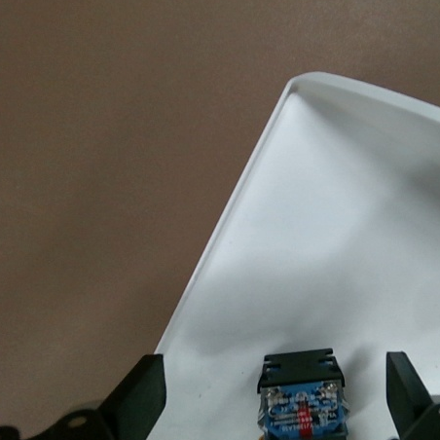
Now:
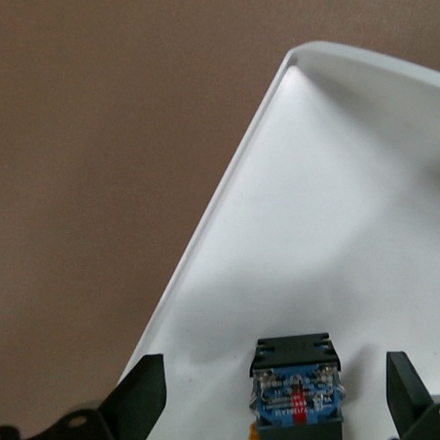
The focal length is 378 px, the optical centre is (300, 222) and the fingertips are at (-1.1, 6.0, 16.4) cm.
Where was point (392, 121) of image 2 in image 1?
[386, 140]
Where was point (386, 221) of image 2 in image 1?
[378, 229]
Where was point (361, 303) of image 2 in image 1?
[359, 308]
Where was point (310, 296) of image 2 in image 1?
[311, 305]
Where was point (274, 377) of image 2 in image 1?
[281, 395]
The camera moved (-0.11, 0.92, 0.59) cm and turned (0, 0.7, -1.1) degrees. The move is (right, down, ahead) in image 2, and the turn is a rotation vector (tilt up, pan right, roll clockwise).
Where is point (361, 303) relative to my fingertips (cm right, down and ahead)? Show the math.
Match in image 1: (359, 308)
Lens distortion: small
Corrected for the turn = (359, 308) rotated by (0, -0.7, 1.1) degrees = (353, 309)
Shift in x = 353 − 361 = -8 px, too small to triangulate
Depth by eye ≈ 17.0 cm
Right of the camera = (x − centre x) × depth / focal length = (361 − 300) × 17.0 / 378 = 2.7 cm
Down from the camera = (y − centre y) × depth / focal length = (303 − 222) × 17.0 / 378 = 3.6 cm
From the fingertips = (right, down, depth) − fingertips = (2.7, 3.6, 17.0) − (-1.1, 6.0, 16.4) = (3.8, -2.4, 0.6) cm
Between the fingers? no
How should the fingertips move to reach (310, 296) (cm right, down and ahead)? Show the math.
Match in image 1: (311, 305)
Lens distortion: small
Corrected for the turn = (311, 305) rotated by (0, -0.7, 1.1) degrees = (305, 305)
Shift in y = 305 − 296 = 9 px, too small to triangulate
Depth by eye ≈ 16.7 cm
Right of the camera = (x − centre x) × depth / focal length = (310 − 300) × 16.7 / 378 = 0.4 cm
Down from the camera = (y − centre y) × depth / focal length = (296 − 222) × 16.7 / 378 = 3.3 cm
From the fingertips = (right, down, depth) − fingertips = (0.4, 3.3, 16.7) − (-1.1, 6.0, 16.4) = (1.5, -2.7, 0.3) cm
Between the fingers? no
